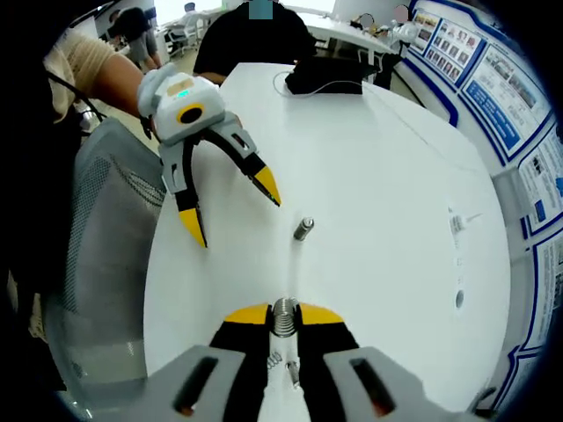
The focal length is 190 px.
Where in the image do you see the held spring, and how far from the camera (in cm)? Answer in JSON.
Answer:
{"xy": [283, 316], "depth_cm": 10.2}

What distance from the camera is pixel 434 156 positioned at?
0.375m

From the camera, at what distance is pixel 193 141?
0.622 feet

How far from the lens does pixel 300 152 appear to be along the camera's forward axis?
0.311 m

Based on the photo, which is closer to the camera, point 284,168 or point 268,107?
point 284,168

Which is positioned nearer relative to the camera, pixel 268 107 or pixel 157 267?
pixel 157 267

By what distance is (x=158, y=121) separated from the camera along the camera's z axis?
0.395 feet

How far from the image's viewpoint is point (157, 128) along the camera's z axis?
0.129 m

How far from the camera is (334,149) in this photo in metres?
0.323

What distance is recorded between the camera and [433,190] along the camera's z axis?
1.066 ft

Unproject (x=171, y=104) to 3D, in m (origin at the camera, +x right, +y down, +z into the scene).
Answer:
(-0.095, -0.095, 0.113)

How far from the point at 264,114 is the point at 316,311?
1.212ft

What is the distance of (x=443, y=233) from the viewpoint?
28.7 centimetres

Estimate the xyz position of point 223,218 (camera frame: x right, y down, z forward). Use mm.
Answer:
(-88, 2, 253)

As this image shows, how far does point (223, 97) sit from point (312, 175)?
29.9 cm

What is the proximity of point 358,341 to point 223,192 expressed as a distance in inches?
11.75

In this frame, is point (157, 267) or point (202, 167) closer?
point (157, 267)

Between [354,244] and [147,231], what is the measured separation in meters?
0.359
